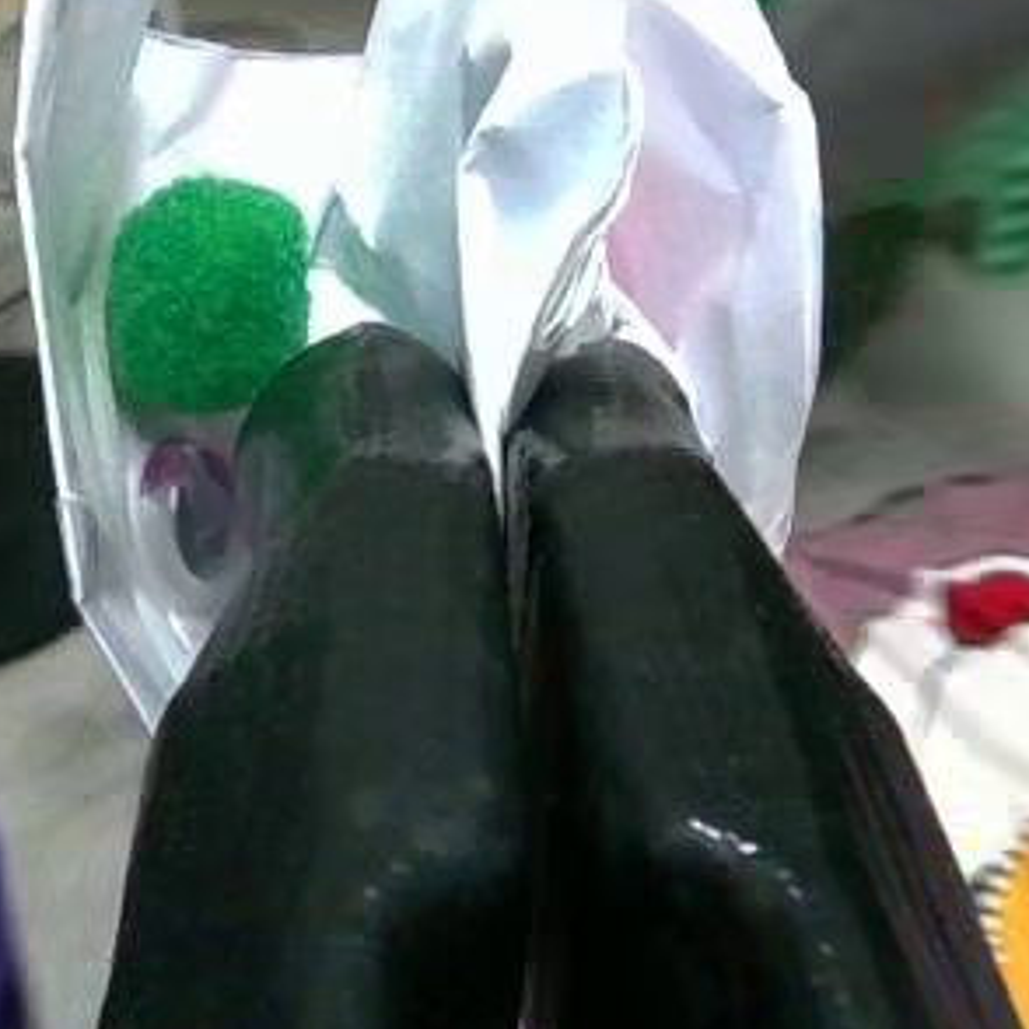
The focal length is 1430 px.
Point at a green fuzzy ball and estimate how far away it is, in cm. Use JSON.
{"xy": [208, 295], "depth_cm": 11.2}
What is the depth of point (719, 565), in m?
0.068
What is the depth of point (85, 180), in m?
0.116
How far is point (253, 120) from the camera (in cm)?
12.7
